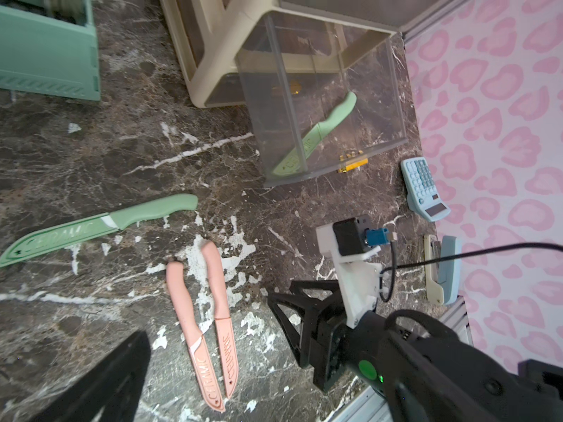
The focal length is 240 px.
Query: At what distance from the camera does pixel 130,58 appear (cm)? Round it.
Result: 25 cm
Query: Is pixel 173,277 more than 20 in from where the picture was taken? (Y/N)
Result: N
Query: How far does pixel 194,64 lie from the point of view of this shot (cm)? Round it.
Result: 25 cm
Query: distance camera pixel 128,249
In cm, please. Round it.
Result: 23 cm
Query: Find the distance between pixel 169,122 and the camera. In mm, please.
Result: 266 mm
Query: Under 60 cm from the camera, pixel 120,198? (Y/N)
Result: Y
